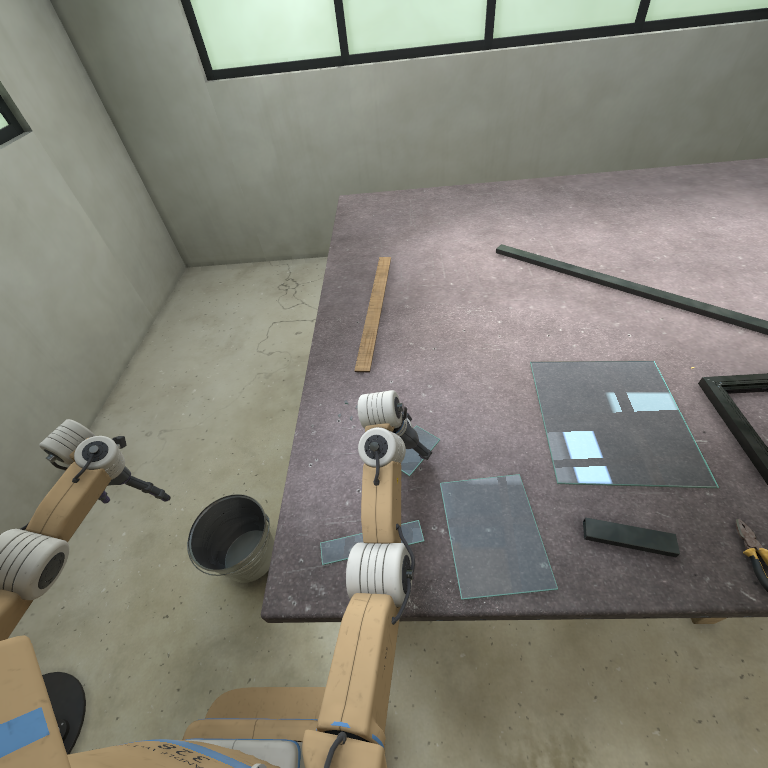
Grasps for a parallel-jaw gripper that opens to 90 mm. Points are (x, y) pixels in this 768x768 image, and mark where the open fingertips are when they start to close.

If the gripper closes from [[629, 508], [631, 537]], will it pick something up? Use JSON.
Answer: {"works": false, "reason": "finger_hits_object"}

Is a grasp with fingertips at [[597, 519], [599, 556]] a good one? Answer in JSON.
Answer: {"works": false, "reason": "off_balance"}

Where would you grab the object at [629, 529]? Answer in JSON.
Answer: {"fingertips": [[626, 523], [630, 553]]}

